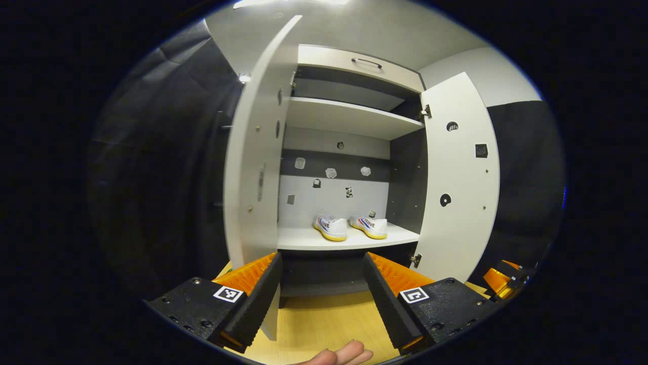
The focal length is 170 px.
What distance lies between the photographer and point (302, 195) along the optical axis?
2.160 feet

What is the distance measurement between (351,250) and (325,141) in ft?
1.858

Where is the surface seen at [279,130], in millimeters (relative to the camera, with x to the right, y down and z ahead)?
(-90, -125, 309)

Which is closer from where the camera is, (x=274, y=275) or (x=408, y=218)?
(x=274, y=275)

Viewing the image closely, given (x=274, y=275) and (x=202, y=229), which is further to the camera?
(x=202, y=229)

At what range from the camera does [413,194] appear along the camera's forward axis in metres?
0.534

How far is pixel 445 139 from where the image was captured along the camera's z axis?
1.223 ft

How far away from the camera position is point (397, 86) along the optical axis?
46.9 centimetres

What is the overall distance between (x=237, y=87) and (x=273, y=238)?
1.150 m

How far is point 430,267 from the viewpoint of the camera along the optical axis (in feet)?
1.181

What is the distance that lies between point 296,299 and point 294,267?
0.159 m

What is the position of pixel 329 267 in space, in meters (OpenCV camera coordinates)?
(0.024, 0.389, 0.575)

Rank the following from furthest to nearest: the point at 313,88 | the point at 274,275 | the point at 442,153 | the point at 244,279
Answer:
the point at 313,88 > the point at 442,153 > the point at 274,275 > the point at 244,279

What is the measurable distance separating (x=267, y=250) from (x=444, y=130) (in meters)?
0.586

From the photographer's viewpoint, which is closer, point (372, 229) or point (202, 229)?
point (372, 229)

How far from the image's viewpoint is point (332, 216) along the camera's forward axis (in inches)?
26.90

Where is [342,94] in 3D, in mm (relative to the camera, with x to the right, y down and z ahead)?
(83, -438, 601)

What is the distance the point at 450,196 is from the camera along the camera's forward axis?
0.348 m

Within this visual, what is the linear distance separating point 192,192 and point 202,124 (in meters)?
0.378

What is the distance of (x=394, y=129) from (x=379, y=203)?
0.384 meters

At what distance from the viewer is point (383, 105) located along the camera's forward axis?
2.082 feet

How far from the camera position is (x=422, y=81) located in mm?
431

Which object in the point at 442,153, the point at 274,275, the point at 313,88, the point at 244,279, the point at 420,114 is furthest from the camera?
the point at 313,88
